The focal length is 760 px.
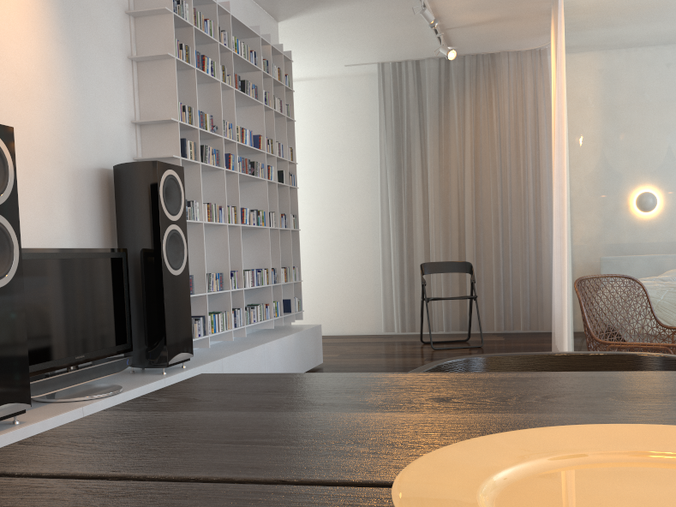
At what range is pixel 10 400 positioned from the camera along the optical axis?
2533mm

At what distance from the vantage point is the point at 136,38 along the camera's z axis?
4.09m

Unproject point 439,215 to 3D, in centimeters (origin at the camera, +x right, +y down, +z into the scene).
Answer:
(102, -38, 757)

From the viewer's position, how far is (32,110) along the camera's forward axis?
3.25 meters

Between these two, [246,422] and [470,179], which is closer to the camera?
[246,422]

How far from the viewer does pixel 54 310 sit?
300 cm

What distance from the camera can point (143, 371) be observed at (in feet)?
12.3

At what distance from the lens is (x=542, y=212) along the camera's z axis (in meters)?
7.33

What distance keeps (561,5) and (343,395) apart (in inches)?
195

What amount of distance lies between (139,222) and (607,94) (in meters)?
2.72

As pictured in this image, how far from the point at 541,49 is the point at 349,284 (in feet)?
10.1

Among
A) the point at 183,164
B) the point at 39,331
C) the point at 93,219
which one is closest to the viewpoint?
the point at 39,331

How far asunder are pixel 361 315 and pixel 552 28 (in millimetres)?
3571

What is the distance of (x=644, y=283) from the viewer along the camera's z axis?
4327mm

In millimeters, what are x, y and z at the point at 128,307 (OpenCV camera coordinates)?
(-960, 251, 3519)

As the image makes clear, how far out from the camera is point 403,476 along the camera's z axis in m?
0.53

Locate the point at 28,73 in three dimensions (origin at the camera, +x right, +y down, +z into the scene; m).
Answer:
(-1.27, -0.74, 3.25)

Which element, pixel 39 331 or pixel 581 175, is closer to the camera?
pixel 39 331

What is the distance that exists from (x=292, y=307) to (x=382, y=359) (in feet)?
3.12

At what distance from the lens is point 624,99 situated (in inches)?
171

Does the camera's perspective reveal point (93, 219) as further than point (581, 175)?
No

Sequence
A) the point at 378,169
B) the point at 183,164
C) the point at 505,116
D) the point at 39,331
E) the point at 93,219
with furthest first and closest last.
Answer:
the point at 378,169 → the point at 505,116 → the point at 183,164 → the point at 93,219 → the point at 39,331

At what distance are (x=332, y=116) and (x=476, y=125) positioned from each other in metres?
1.62
